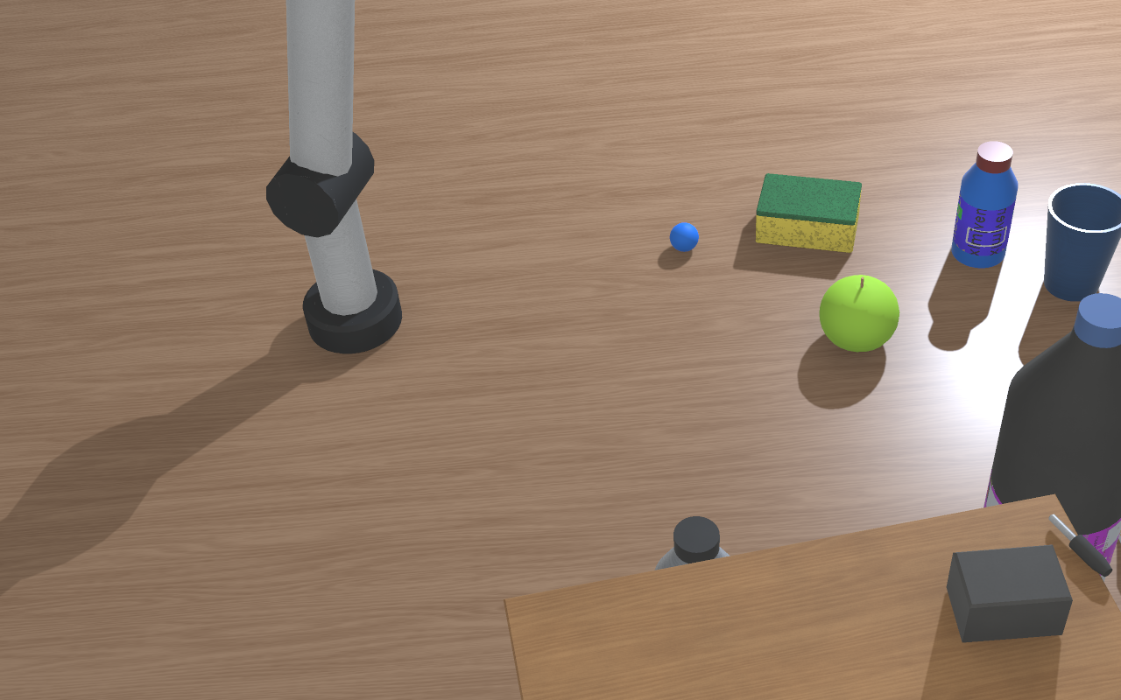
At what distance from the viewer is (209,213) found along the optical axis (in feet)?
4.813

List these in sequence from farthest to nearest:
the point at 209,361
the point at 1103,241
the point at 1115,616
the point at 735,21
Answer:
1. the point at 735,21
2. the point at 209,361
3. the point at 1103,241
4. the point at 1115,616

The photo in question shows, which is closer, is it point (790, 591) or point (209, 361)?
point (790, 591)

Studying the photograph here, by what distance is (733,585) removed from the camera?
2.345 feet

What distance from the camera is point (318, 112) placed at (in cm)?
112.6

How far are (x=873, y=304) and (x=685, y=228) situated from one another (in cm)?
21.6

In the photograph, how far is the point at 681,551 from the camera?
3.035ft

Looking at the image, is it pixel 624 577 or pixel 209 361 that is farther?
pixel 209 361

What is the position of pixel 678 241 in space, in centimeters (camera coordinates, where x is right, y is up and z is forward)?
(11.2, 10.2, 135.2)

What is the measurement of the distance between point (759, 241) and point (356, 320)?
39.0 centimetres

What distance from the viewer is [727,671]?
0.680 metres

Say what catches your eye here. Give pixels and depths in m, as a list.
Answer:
- sponge [808,213]: 1.334 m
- bottle [985,207]: 1.272 m

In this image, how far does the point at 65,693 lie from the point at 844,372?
68.4cm

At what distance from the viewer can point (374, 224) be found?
1.435 metres

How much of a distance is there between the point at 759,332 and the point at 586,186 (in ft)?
0.896

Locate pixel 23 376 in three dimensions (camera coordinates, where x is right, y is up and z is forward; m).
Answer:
(-0.495, -0.025, 1.315)

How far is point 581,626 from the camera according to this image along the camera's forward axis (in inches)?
27.72

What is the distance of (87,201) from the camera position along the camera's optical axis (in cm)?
149.8
